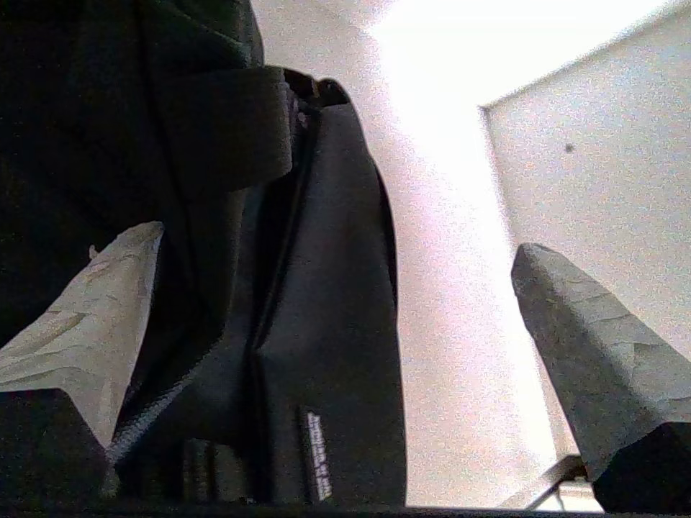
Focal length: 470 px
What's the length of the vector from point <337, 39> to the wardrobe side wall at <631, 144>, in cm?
It's about 38 centimeters.
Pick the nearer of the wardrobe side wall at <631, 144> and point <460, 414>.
Point <460, 414>.
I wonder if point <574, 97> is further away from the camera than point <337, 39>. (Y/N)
Y
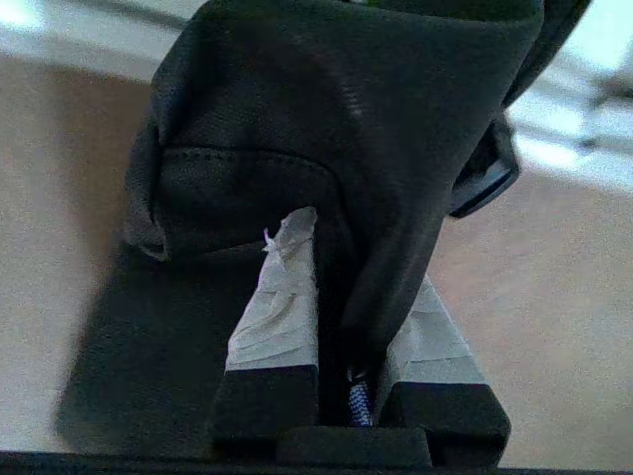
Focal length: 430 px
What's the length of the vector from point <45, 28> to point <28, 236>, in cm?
It's about 14 centimeters.
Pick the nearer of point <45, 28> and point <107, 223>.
Point <45, 28>.
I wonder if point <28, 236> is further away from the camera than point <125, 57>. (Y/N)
Y
